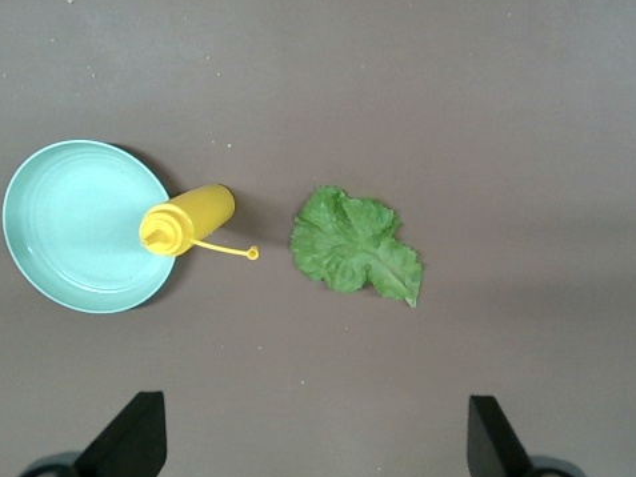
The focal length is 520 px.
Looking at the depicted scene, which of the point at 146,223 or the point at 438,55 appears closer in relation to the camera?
the point at 146,223

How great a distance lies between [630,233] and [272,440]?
1.612ft

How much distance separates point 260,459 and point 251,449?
0.017 meters

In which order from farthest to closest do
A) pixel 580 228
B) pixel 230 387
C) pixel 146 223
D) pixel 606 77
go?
pixel 230 387 > pixel 580 228 > pixel 606 77 > pixel 146 223

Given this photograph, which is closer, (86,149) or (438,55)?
(438,55)

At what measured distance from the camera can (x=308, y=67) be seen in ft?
1.780

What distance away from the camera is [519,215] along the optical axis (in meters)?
0.556

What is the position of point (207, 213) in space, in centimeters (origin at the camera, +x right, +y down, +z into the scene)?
(-10.4, -2.4, 49.8)

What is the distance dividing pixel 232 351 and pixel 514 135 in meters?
0.410

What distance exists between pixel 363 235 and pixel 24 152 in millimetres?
394

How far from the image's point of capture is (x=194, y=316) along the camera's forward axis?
63.0cm

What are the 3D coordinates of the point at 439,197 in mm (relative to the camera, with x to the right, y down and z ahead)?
(134, -45, 561)

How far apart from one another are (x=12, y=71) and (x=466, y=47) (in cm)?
49.2

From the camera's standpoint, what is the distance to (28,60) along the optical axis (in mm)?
575

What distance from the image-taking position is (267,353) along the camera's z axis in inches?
24.86

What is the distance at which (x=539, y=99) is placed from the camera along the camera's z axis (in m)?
0.523

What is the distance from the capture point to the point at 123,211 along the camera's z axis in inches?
23.62

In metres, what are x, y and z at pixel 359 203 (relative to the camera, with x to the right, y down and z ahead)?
(0.045, -0.038, 0.556)

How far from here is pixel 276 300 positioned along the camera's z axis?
613mm

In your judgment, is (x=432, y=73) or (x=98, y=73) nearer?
(x=432, y=73)

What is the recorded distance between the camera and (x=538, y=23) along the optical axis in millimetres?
505

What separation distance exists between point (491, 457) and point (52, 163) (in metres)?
0.590

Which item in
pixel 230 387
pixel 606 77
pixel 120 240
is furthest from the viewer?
pixel 230 387
